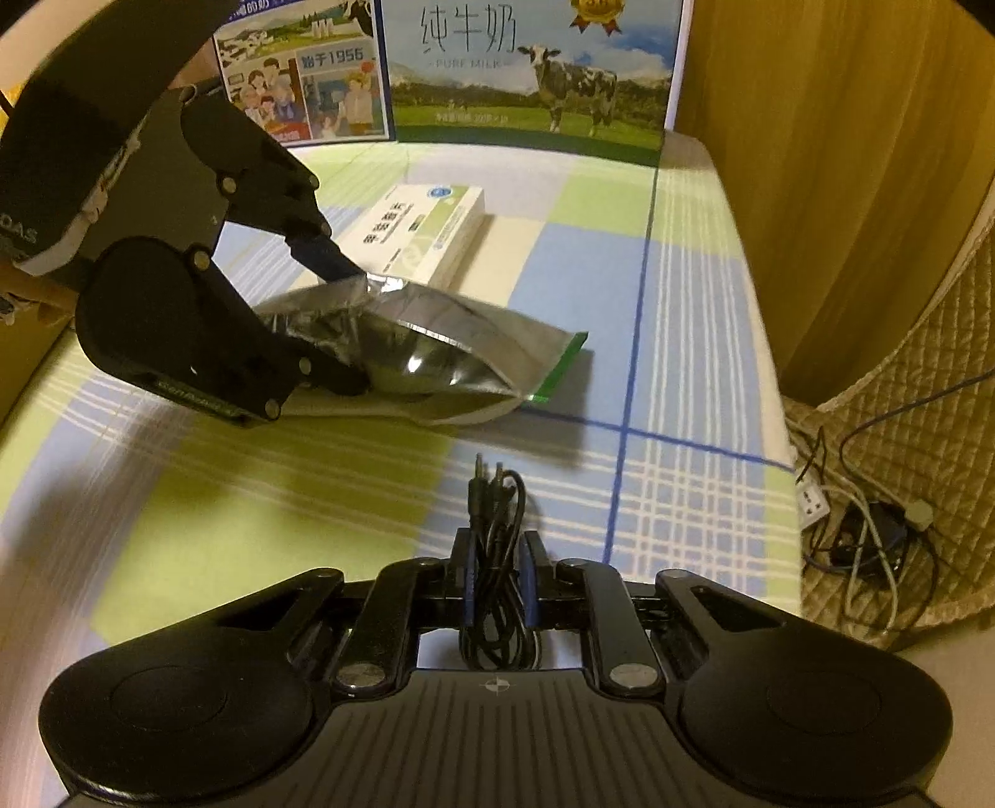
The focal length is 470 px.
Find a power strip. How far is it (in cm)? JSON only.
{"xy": [815, 498], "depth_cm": 50.6}
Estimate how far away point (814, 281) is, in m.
0.561
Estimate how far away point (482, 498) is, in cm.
15.3
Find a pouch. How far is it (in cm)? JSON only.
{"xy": [430, 348], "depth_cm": 18.3}
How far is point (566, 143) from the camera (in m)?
0.390
